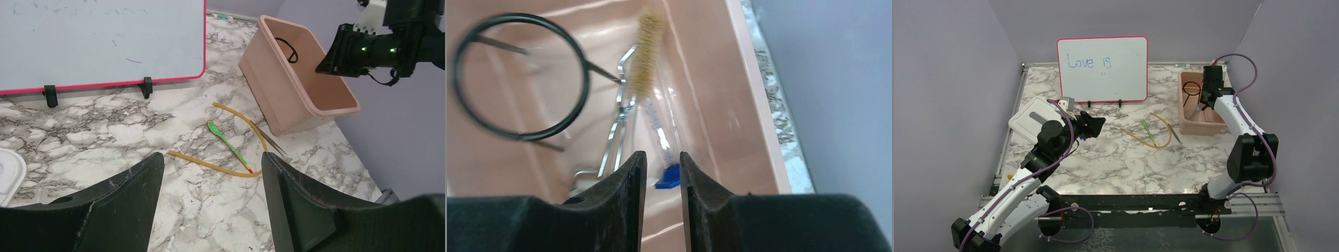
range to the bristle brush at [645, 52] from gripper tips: 5.2 inches
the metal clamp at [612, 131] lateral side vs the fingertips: Left
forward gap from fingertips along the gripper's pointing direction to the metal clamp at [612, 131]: 3.6 inches
